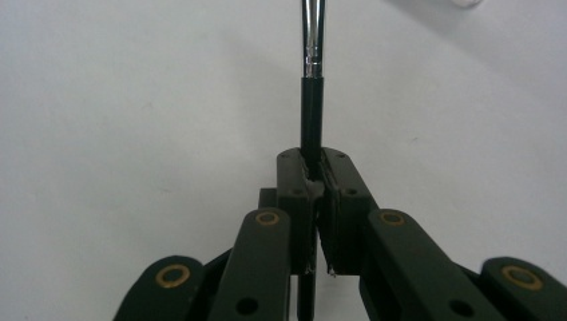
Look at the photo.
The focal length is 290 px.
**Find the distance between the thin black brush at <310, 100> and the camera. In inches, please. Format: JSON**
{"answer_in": 3.6}

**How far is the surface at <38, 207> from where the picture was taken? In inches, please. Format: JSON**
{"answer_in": 6.1}

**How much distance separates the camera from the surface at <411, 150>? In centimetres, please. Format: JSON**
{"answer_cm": 14.2}

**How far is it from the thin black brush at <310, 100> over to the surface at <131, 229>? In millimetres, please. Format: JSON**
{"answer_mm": 116}

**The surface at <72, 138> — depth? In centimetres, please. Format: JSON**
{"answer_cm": 15.8}

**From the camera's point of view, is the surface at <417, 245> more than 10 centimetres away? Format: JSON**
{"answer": false}

